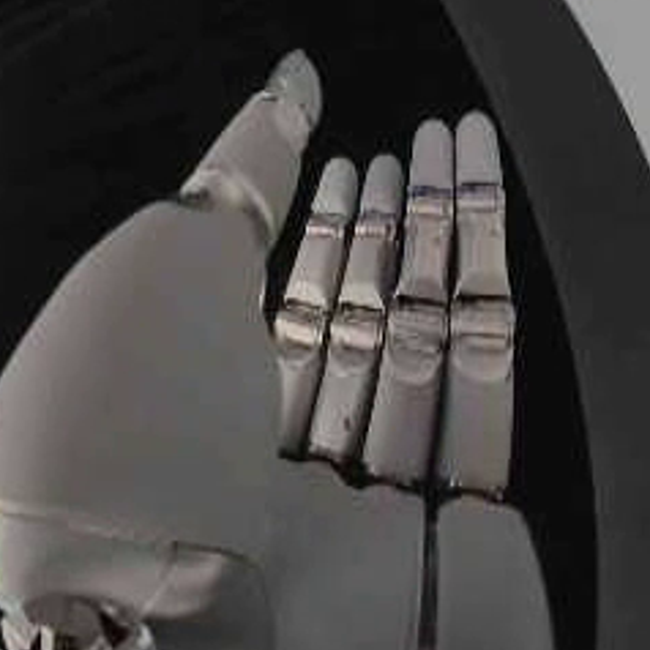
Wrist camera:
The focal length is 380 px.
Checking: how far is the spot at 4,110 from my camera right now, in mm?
781 millimetres.

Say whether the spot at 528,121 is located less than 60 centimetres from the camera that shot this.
Yep.

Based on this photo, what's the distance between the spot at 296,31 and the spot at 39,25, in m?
0.939 metres.

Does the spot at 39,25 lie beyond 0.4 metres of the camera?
Yep.

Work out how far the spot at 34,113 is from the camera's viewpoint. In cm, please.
76.0 centimetres.

